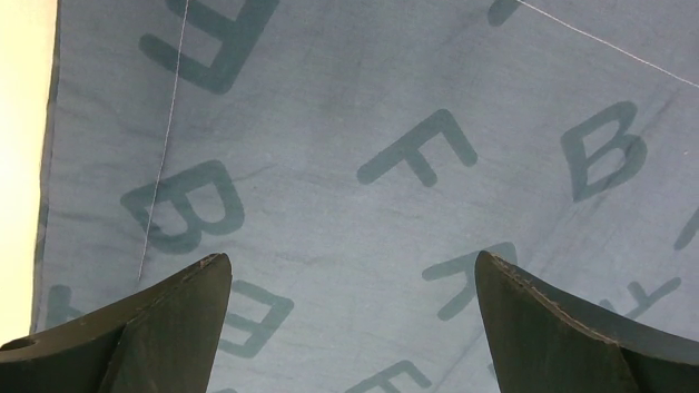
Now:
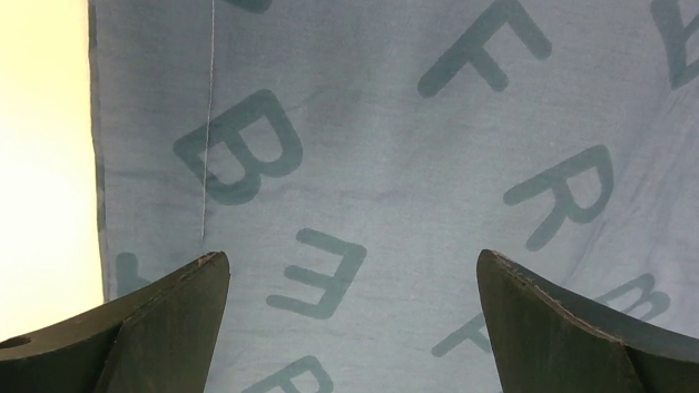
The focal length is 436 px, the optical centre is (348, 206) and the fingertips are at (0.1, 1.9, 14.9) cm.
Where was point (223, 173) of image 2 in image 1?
[166, 225]
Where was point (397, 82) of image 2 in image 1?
[339, 168]
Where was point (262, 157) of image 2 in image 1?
[205, 217]
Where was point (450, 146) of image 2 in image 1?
[380, 226]
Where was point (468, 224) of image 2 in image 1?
[388, 291]
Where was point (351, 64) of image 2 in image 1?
[298, 148]
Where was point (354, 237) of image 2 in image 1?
[284, 292]
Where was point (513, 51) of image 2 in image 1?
[444, 156]
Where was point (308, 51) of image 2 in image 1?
[260, 133]
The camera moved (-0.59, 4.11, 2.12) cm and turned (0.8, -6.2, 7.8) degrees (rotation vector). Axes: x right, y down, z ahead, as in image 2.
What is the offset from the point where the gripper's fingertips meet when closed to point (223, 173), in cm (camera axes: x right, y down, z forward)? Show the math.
Same point in image 1: (166, 225)
Lens distortion: small
Without the rotation = (166, 225) rotated by (-0.8, 6.2, -7.8) degrees = (223, 251)
Shift in y = 251 − 173 = 78 px
Pixels from centre = 251 − 206 = 45 px
Depth = (focal length × move down − pixels from centre × move ahead) ÷ shift = (436 × 4.11 − 45 × 2.12) ÷ 78 = (1791.96 − 95.4) ÷ 78 = 1696.56 ÷ 78 = 21.8 cm
Right of the camera = (x − centre x) × depth ÷ focal length = (223 − 348) × 21.8 ÷ 436 = -6.2 cm
Down from the camera = (y − centre y) × depth ÷ focal length = (173 − 206) × 21.8 ÷ 436 = -1.6 cm
From the fingertips = (right, down, depth) − fingertips = (-6.2, -1.6, 21.8) − (0.1, 1.9, 14.9) = (-6.3, -3.5, 6.9) cm
Between the fingers? no
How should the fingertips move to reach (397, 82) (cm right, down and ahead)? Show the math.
Same point in image 1: (339, 168)
Lens distortion: small
Without the rotation = (339, 168) rotated by (-0.8, 6.2, -7.8) degrees = (381, 172)
Shift in y = 172 − 82 = 90 px
Pixels from centre = 172 − 206 = -34 px
Depth = (focal length × move down − pixels from centre × move ahead) ÷ shift = (436 × 4.11 − (-34) × 2.12) ÷ 90 = (1791.96 − (-72.08)) ÷ 90 = 1864.04 ÷ 90 = 20.7 cm
Right of the camera = (x − centre x) × depth ÷ focal length = (397 − 348) × 20.7 ÷ 436 = 2.3 cm
Down from the camera = (y − centre y) × depth ÷ focal length = (82 − 206) × 20.7 ÷ 436 = -5.9 cm
From the fingertips = (right, down, depth) − fingertips = (2.3, -5.9, 20.7) − (0.1, 1.9, 14.9) = (2.2, -7.8, 5.8) cm
Between the fingers? no
